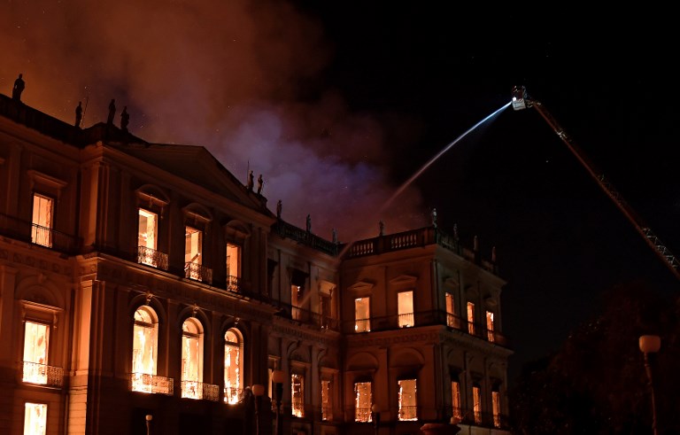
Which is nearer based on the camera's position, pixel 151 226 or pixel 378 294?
pixel 151 226

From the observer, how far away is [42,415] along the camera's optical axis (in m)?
26.2

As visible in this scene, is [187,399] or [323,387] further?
[323,387]

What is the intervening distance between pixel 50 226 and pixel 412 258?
1928 centimetres

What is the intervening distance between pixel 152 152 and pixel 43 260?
18.1ft

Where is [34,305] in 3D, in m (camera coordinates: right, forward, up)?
(-8.96, 26.44, -2.57)

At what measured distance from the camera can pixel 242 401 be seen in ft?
105

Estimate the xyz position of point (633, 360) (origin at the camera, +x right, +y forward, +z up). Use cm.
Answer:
(731, 2250, -355)

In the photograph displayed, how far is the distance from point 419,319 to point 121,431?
1773 cm

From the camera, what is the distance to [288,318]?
39000 mm

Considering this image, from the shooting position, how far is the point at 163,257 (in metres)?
29.9

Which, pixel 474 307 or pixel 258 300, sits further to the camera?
pixel 474 307

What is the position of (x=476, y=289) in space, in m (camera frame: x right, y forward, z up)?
(6.98, 46.09, -3.66)

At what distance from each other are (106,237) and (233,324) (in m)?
6.70

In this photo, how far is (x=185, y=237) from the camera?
103ft

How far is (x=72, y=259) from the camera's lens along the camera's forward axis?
27.6 meters

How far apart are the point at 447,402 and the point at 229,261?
516 inches

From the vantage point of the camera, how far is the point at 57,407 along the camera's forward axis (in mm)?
26469

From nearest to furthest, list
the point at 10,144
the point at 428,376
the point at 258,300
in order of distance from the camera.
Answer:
the point at 10,144 → the point at 258,300 → the point at 428,376

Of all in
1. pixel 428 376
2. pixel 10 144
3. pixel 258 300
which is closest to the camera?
pixel 10 144

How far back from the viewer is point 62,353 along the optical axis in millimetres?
27000

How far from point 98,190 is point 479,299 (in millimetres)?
23747

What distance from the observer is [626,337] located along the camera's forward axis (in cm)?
2270
